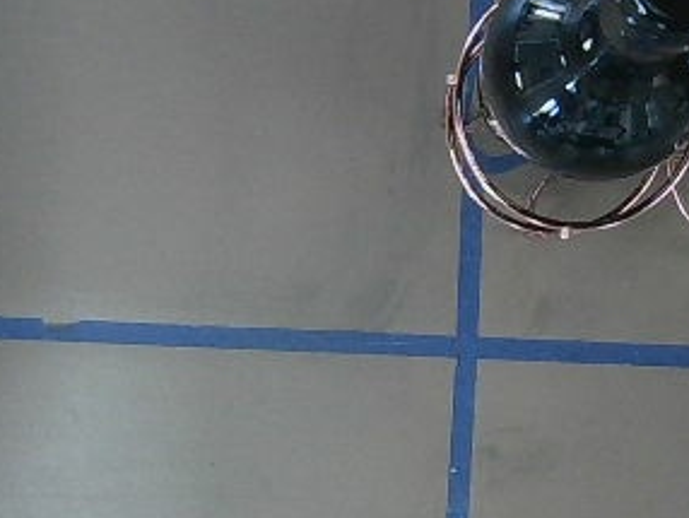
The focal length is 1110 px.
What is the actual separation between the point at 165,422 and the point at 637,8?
1.071ft

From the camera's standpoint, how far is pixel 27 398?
0.508 m

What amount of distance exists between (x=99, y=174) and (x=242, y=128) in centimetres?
6.6

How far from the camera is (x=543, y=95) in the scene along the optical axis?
1.061 feet

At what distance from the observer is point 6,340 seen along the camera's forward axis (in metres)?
0.508

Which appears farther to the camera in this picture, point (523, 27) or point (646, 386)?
point (646, 386)

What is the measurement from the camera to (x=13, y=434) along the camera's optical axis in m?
0.508

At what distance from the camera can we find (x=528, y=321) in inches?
19.35

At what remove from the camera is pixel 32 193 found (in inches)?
19.96

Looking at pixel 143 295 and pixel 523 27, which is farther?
pixel 143 295

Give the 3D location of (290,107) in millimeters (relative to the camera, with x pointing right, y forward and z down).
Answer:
(-23, 499, -66)

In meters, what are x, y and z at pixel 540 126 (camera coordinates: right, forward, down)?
(0.058, 0.328, -0.039)

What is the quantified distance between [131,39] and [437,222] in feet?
0.512

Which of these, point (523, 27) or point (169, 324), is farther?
point (169, 324)

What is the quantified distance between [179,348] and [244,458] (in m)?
0.058

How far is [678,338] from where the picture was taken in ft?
1.597

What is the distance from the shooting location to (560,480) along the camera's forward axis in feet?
1.610

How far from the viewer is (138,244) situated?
1.652 feet

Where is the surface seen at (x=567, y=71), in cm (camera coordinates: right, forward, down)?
(6.3, 31.6, -5.3)

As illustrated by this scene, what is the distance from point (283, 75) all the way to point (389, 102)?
4.8 cm

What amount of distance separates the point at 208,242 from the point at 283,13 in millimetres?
105
